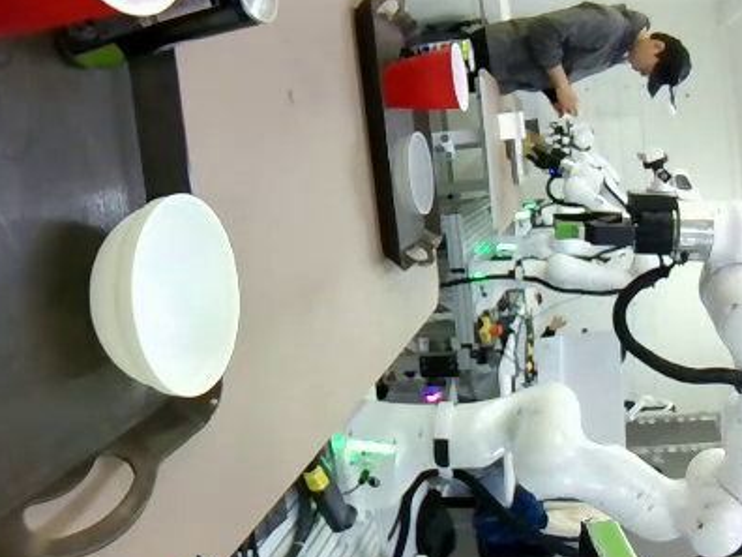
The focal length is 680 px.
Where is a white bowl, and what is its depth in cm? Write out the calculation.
Position in the image: (167, 295)
Opposite edges: (163, 197), (163, 392)
Size in pixels = 392 - 197 = 195 px
True size: about 10.2 cm
Depth = focal length * true size / size in pixels = 680 * 10.2 / 195 = 35.6 cm
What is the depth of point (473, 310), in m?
2.848
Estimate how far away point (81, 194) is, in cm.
36.7
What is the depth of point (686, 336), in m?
3.924
